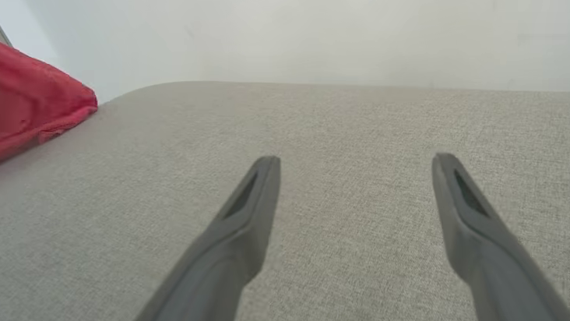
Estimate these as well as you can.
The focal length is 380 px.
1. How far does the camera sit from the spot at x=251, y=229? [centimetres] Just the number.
8.9
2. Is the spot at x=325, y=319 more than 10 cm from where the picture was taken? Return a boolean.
True
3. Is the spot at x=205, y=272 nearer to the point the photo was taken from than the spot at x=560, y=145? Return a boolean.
True
